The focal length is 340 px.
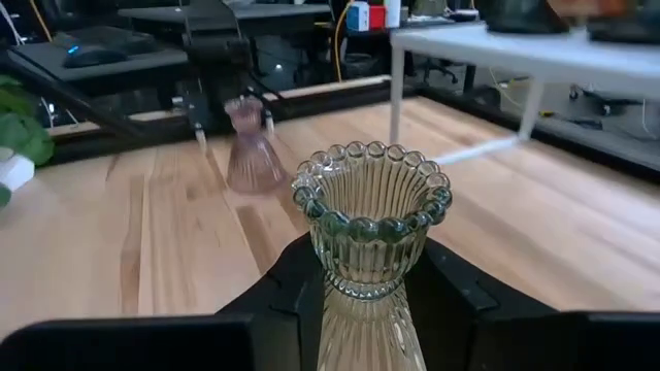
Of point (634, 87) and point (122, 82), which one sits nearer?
point (634, 87)

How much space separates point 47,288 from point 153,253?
7.7cm

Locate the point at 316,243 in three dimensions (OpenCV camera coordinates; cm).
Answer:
(-0.5, 1.5, 8.8)

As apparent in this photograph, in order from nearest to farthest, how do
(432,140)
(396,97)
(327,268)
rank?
(327,268) < (396,97) < (432,140)

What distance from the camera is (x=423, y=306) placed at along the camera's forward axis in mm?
82

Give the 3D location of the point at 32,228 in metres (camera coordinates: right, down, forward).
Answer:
(-0.307, 0.043, 0.333)

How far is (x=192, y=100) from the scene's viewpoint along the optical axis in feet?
1.900

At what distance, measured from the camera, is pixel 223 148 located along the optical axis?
48.7 centimetres

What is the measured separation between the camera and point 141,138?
491mm

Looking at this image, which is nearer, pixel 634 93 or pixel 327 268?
pixel 327 268

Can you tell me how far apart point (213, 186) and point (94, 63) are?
0.575m

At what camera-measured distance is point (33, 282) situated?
0.881 feet

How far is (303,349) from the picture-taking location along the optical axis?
0.209 feet

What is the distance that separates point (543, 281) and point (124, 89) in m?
0.853

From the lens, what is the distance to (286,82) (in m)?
3.645

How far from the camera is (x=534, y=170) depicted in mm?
394

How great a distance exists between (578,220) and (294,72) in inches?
140.67

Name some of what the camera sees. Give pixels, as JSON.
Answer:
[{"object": "greenish glass cup", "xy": [371, 221]}]
